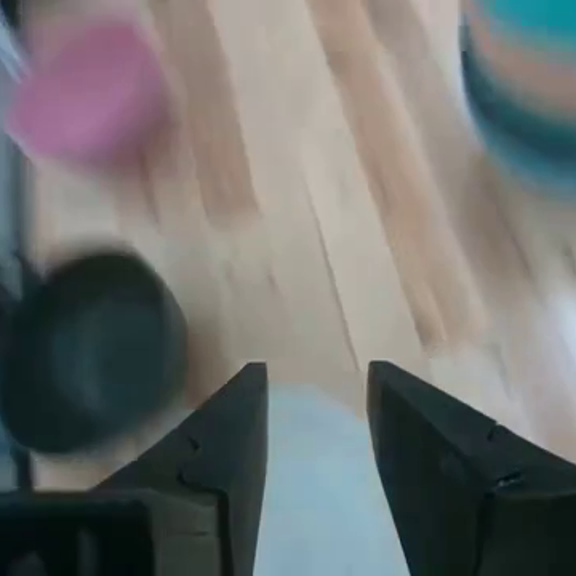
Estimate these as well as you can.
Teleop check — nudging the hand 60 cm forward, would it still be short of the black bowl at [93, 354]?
No.
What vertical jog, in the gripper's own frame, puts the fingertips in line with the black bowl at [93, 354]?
13.4 cm down.
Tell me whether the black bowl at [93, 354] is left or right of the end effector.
Left.
